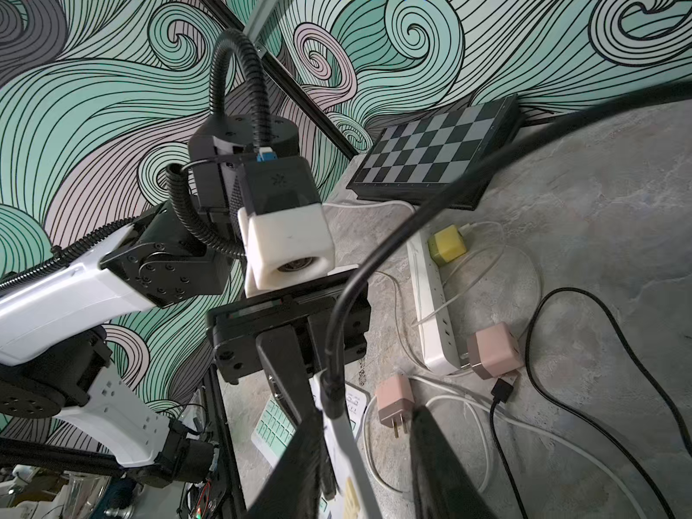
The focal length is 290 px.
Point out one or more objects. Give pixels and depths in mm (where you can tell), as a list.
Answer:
- black cable [408, 228]
- white power strip [429, 305]: 351 mm

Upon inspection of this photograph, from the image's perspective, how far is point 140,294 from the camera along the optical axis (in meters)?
0.257

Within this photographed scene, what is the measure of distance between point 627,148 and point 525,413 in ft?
0.966

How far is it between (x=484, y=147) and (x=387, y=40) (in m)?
0.263

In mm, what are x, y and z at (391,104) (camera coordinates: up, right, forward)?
(326, 105, 647)

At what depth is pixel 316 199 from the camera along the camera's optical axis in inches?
5.03

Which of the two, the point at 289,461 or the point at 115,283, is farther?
the point at 115,283

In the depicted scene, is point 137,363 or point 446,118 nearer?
point 446,118

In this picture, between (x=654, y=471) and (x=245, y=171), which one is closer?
(x=245, y=171)

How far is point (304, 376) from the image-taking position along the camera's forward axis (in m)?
0.165

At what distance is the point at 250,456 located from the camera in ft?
1.750

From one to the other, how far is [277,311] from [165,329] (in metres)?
0.780

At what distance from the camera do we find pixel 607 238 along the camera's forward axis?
0.924ft

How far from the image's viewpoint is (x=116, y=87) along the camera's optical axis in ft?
2.159

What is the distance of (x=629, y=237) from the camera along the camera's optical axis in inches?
10.59

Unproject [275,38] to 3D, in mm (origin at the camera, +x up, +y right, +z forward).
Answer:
(492, -165, 699)

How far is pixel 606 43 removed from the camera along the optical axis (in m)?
0.334

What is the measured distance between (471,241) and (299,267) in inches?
13.56
